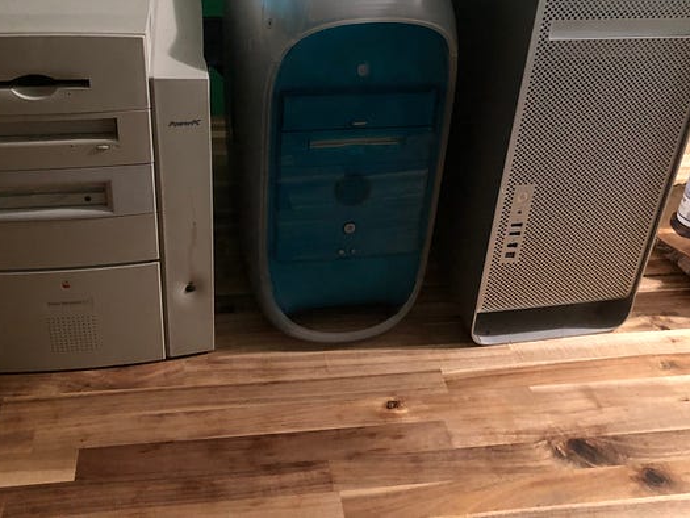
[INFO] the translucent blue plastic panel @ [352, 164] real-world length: 0.30 meters
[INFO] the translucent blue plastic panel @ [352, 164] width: 0.17 meters
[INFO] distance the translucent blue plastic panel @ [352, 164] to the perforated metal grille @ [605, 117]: 0.26 meters
